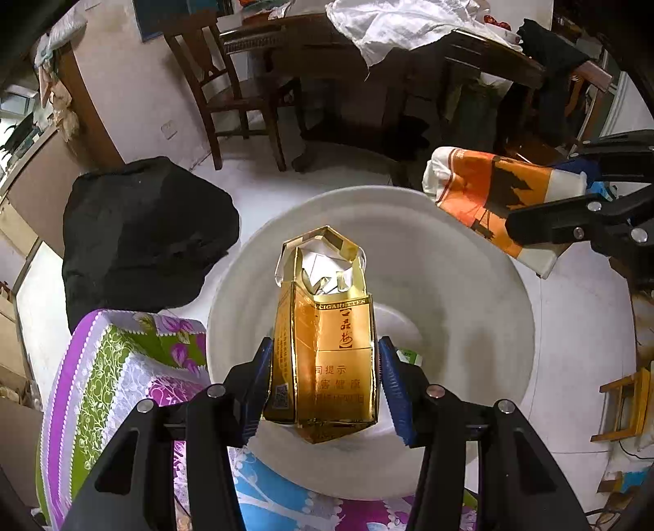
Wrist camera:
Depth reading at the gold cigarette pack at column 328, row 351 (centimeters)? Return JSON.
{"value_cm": 10.8}
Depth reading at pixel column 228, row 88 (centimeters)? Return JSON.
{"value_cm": 97.2}
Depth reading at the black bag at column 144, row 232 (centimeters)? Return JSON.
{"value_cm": 68.5}
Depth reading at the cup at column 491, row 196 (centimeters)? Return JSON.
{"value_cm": 9.7}
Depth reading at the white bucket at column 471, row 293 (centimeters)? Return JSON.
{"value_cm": 22.0}
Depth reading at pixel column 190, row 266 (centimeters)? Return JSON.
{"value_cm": 80.9}
